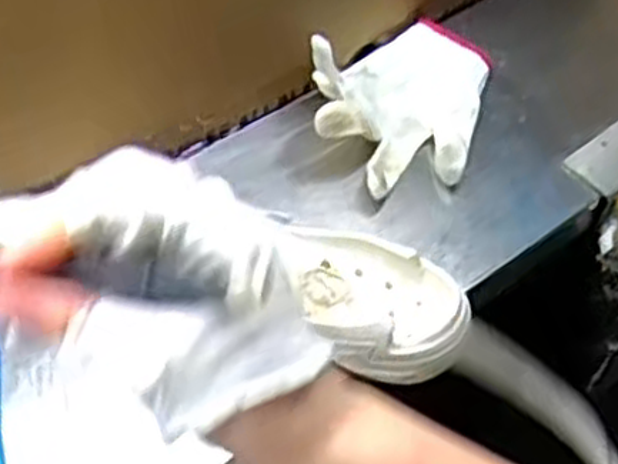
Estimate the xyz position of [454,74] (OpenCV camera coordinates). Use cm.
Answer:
(11.8, -12.8, 79.1)

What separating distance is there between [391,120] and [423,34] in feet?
0.301

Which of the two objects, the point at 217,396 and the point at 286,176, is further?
the point at 286,176

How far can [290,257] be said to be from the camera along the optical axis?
656 millimetres

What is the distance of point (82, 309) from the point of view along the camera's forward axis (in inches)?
12.16

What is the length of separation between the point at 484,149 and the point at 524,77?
0.098 metres

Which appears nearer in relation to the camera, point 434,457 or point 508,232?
point 434,457

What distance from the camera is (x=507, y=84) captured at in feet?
2.688

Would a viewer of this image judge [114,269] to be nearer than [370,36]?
Yes

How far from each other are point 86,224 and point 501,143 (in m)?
0.535

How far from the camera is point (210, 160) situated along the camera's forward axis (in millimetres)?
744

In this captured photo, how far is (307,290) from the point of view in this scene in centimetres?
64.6

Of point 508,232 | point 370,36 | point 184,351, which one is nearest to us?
point 184,351

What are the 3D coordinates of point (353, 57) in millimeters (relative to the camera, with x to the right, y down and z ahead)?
(36, -143, 803)

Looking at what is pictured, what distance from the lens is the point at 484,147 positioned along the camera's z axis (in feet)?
2.536

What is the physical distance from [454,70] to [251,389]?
53.8cm

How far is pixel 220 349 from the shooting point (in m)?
0.305

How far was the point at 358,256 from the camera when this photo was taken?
651mm

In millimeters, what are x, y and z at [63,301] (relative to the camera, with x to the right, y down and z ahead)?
(-77, 22, 311)

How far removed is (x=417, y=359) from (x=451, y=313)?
4.2cm

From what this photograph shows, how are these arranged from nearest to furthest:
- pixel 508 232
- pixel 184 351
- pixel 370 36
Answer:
pixel 184 351
pixel 508 232
pixel 370 36

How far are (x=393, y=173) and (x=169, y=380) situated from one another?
45.2 centimetres

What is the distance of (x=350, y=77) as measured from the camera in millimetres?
790
